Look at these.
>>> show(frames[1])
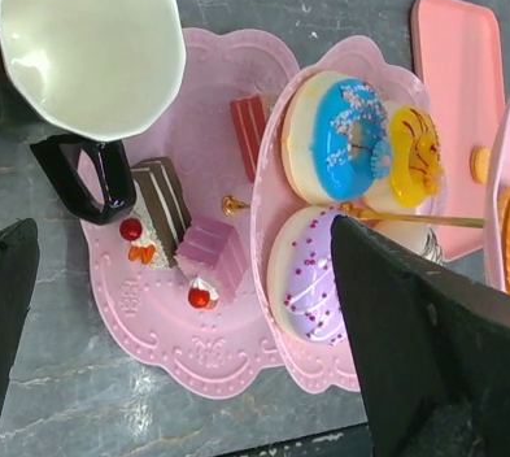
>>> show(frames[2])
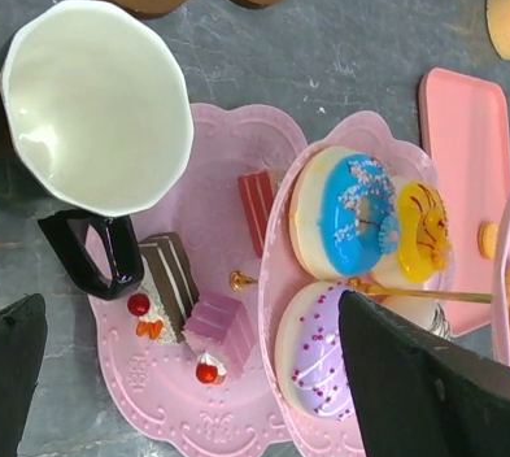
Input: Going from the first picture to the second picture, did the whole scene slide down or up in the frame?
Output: down
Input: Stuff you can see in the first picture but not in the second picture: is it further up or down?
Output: down
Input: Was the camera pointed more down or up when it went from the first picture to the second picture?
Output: up
